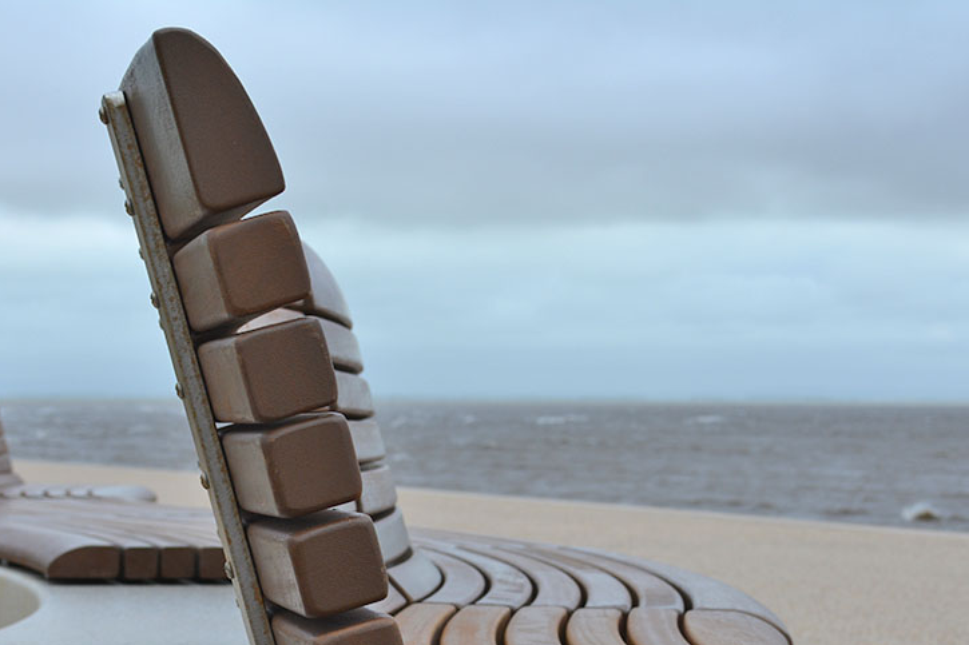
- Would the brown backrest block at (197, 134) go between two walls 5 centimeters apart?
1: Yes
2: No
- 2
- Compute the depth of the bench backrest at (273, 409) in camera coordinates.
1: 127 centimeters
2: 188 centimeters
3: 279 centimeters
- 1
